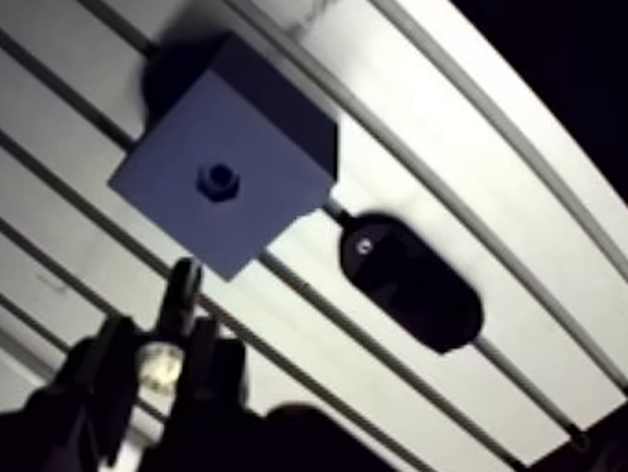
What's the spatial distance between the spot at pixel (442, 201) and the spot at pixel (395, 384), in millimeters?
130 millimeters

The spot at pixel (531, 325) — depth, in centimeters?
42.0 centimeters

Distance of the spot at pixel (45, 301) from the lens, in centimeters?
43.1 centimeters

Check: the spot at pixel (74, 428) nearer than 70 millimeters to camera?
nope

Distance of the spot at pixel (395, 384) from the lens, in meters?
0.448 meters

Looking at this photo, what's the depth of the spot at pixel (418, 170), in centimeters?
38.5 centimeters

